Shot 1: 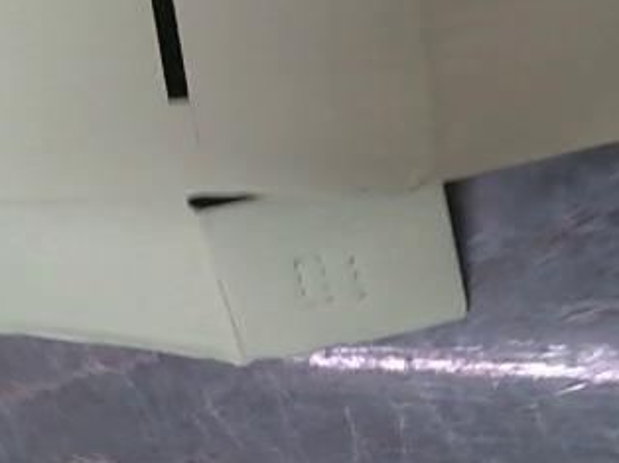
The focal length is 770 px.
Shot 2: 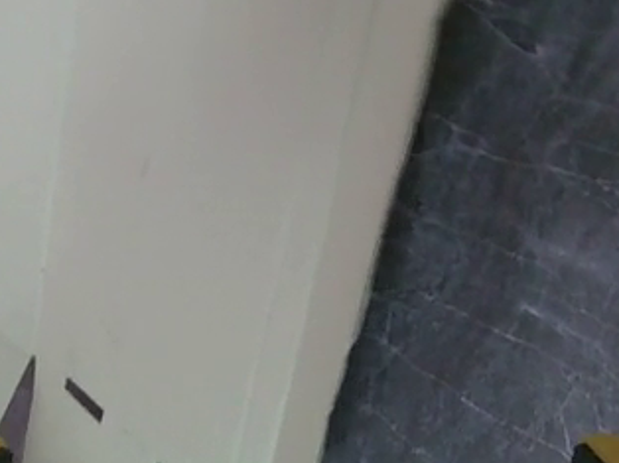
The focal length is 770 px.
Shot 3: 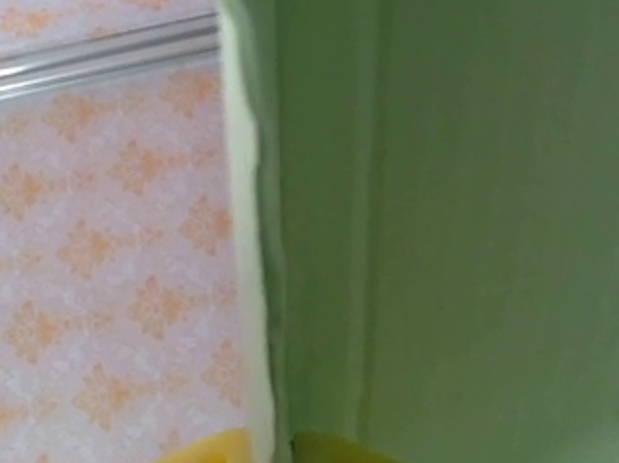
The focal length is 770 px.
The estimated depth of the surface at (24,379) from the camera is 730 millimeters.
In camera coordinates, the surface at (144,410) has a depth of 716 millimeters.
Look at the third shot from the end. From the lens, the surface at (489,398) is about 154 millimeters away.
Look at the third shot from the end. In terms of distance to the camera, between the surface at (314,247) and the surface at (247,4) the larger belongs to the surface at (314,247).
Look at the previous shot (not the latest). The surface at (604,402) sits 144 millimeters from the camera.
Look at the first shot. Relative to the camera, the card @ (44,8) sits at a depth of 143 millimeters.
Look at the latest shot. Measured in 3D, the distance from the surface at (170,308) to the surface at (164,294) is 14 millimeters.
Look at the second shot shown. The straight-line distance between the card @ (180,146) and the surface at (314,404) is 70 millimeters.
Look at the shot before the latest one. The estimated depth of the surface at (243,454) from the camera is 192 millimeters.
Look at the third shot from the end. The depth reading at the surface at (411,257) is 144 millimeters.
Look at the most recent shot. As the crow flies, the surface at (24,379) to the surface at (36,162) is 213 millimeters.
